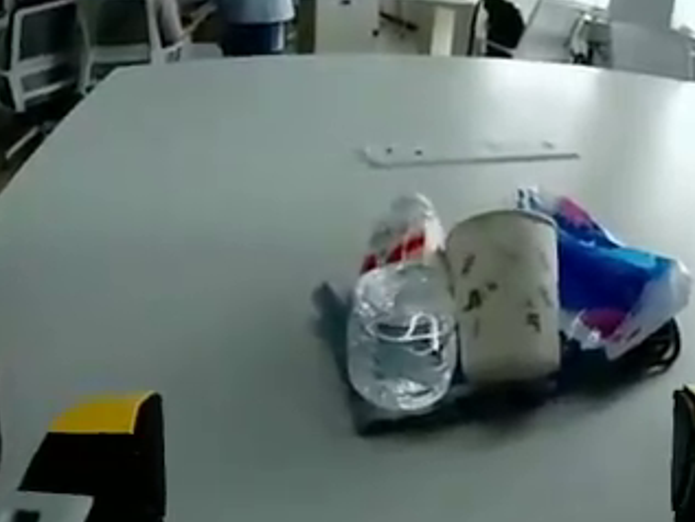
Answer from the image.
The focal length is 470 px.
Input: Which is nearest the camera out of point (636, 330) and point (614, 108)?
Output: point (636, 330)
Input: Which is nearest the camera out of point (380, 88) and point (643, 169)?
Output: point (643, 169)
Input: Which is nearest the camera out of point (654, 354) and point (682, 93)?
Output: point (654, 354)
